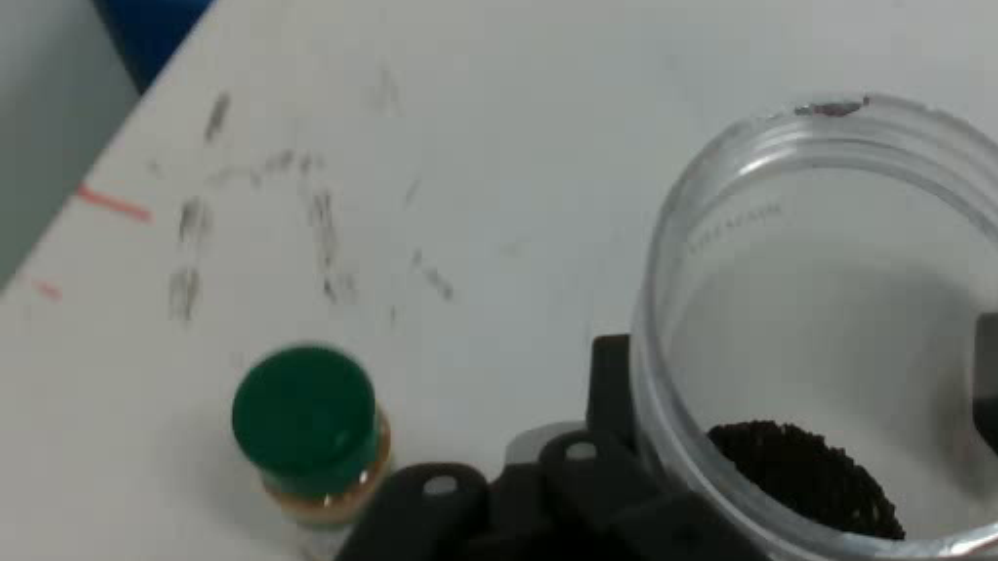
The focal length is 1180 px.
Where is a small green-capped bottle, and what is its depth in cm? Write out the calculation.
Position in the image: (305, 431)
Opposite edges: (263, 482), (380, 411)
Apparent size = √((380 - 263)² + (482 - 411)²) = 137 px
Real size ≈ 3.4 cm
Distance = focal length × real size / apparent size = 1180 × 3.4 / 137 = 29.3 cm
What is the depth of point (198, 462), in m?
0.405
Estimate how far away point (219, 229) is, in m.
0.454
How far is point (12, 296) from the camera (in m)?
0.437
